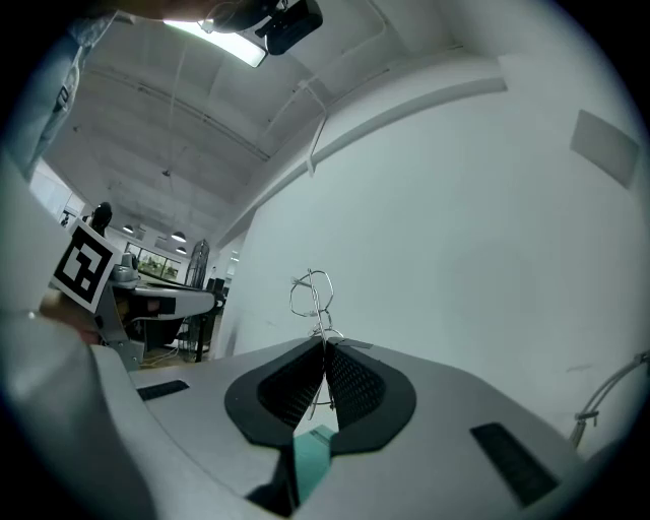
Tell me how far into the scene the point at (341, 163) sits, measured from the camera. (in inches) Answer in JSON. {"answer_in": 30.4}
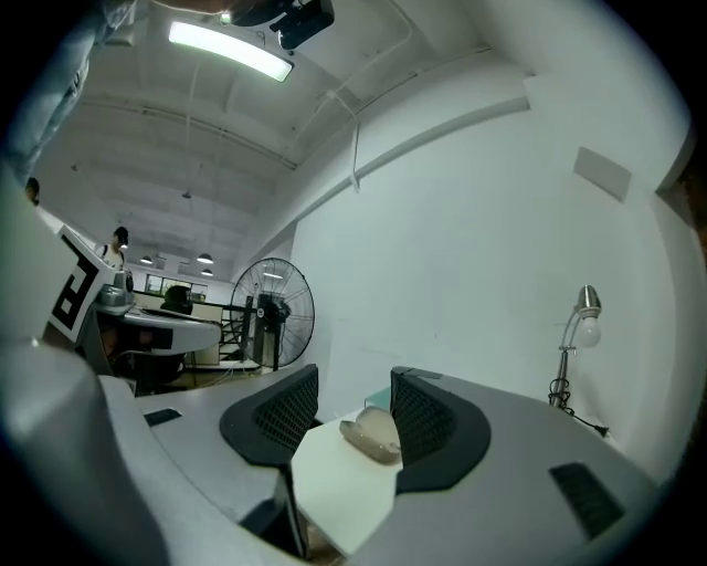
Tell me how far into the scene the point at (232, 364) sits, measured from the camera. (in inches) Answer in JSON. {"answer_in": 83.0}
